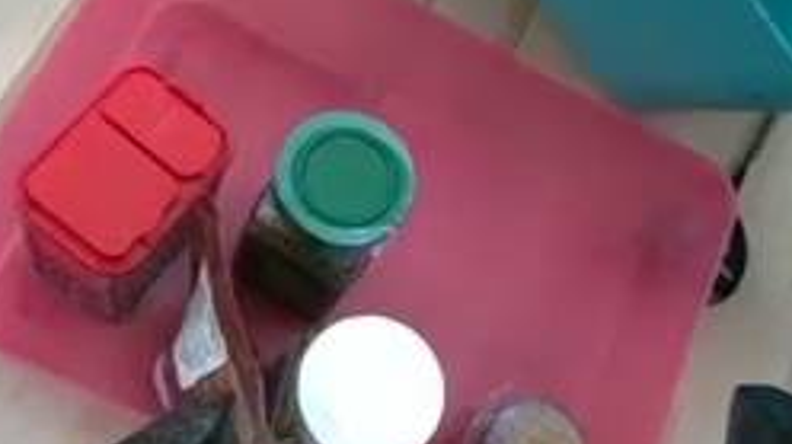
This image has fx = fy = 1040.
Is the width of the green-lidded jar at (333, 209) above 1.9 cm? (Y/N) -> Y
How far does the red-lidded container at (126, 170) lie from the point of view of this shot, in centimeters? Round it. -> approx. 33 cm
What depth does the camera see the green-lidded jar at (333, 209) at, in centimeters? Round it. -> approx. 32 cm
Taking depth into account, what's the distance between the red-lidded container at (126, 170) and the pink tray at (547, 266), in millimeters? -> approx. 196 mm
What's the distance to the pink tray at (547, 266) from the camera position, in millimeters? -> approx. 449 mm
